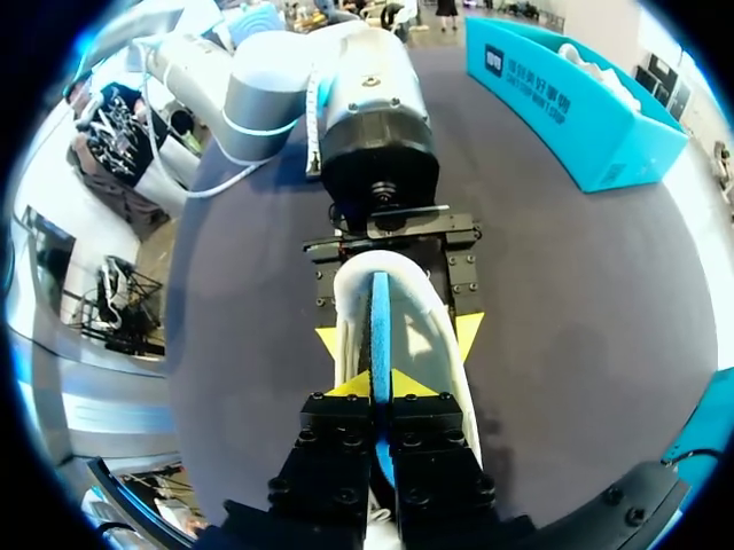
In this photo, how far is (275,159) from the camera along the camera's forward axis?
0.325 meters

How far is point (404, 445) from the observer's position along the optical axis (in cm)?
6.5

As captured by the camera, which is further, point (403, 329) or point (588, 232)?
point (588, 232)

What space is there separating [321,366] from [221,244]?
0.231 m

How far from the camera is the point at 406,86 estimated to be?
15.9 cm

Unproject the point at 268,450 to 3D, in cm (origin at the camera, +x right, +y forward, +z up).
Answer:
(-12.0, 18.7, -17.8)

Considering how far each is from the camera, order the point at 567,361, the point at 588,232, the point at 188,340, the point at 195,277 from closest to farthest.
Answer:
1. the point at 567,361
2. the point at 588,232
3. the point at 188,340
4. the point at 195,277

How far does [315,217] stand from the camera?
267mm

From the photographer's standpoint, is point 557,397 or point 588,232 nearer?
point 557,397

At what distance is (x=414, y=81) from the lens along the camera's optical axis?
171 millimetres

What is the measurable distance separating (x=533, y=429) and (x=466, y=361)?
0.097 m

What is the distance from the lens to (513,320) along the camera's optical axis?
0.192 metres

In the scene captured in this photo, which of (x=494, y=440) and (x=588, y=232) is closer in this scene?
(x=494, y=440)

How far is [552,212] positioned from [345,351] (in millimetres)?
258

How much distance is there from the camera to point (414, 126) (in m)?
0.110

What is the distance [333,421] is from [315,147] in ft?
0.703

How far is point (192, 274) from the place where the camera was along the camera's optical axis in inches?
11.18

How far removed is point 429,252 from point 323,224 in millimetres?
122

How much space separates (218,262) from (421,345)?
0.292 meters

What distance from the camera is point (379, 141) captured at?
0.335 feet

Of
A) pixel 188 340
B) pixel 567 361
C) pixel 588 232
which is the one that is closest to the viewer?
pixel 567 361

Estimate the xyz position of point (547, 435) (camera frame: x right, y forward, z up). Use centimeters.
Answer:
(15.1, 14.9, -14.2)

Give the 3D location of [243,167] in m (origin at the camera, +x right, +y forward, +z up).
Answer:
(-0.245, 0.339, 0.201)
